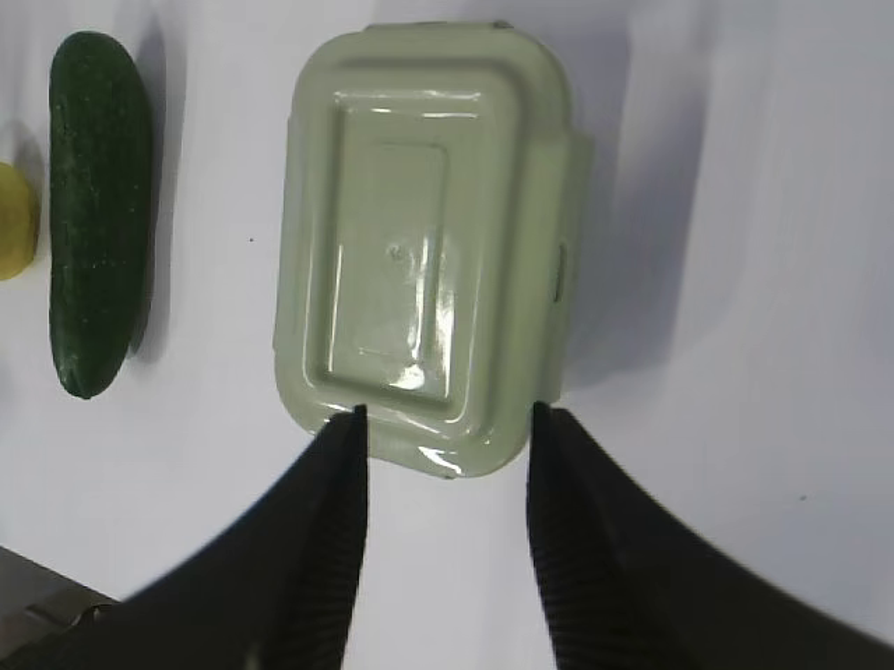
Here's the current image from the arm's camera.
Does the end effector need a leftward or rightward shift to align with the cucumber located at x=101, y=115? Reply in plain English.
To bring the tool in line with the cucumber located at x=101, y=115, nudge it left.

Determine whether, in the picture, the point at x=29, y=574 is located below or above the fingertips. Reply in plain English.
In the picture, the point at x=29, y=574 is below the fingertips.

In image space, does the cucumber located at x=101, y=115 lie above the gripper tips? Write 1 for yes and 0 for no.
1.

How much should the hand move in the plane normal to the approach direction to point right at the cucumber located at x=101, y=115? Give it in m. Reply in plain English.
Aligning the claw with the cucumber located at x=101, y=115 in gripper coordinates takes 0.151 m left and 0.024 m up.

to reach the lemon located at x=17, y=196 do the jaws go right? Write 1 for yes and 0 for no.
0

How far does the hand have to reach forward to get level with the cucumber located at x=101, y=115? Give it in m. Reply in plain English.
For the fingertips to be even with the cucumber located at x=101, y=115, the arm must advance 0.226 m.

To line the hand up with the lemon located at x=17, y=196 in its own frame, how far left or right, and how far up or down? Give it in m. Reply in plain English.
Aligning the claw with the lemon located at x=17, y=196 in the gripper's own frame takes 0.224 m left and 0.025 m down.

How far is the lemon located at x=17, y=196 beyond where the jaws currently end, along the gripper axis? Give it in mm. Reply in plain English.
The forward distance from the fingertips along the gripper's axis to the lemon located at x=17, y=196 is 270 mm.

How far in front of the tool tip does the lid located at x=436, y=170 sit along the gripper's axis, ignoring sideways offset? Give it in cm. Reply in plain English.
The gripper's remaining advance to be level with the lid located at x=436, y=170 is 11.0 cm.

